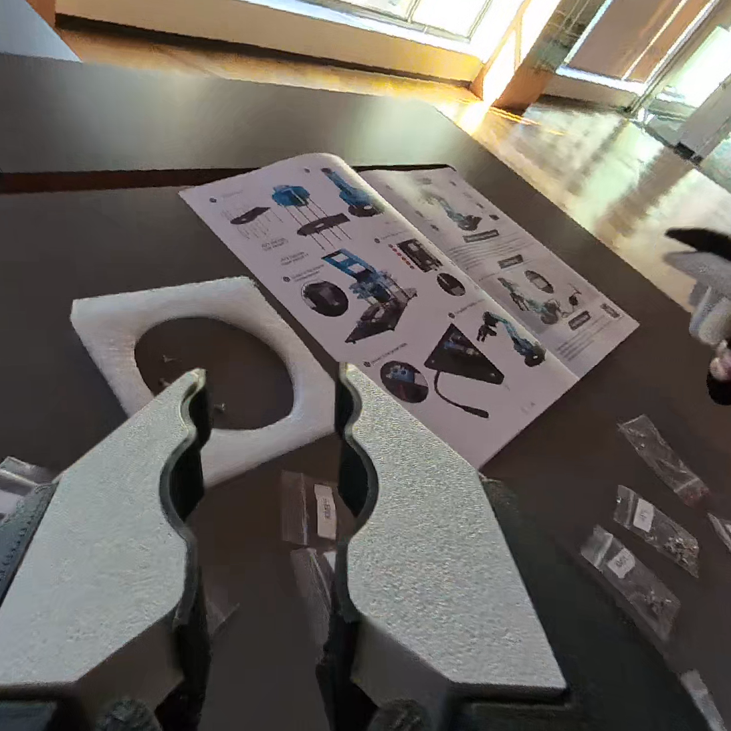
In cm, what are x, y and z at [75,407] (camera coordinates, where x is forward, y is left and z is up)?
(22.9, 13.7, -2.1)

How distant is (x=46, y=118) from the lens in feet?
1.24

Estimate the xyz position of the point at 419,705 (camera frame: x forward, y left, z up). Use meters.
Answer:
(0.063, -0.006, -0.042)

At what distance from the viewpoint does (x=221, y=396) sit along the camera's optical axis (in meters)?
0.28

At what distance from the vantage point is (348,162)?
587mm

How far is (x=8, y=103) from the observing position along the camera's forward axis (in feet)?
1.21

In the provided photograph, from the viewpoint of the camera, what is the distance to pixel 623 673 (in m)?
0.07

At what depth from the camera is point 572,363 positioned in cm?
50.0

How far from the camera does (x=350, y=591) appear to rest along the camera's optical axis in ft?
0.24

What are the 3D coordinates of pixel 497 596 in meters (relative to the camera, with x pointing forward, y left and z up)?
(0.074, -0.017, -0.032)

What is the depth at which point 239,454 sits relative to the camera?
0.25 meters

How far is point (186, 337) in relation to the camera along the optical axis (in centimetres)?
29.5
